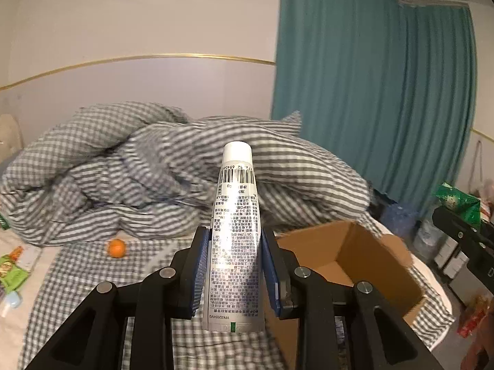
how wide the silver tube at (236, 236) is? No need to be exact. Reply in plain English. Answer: Looks like 28 mm.
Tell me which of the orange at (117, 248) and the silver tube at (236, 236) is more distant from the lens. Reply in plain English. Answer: It's the orange.
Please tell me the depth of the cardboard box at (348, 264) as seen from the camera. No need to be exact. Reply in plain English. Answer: Close to 475 mm.
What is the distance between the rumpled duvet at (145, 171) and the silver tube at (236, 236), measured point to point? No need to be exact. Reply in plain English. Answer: I get 464 mm.
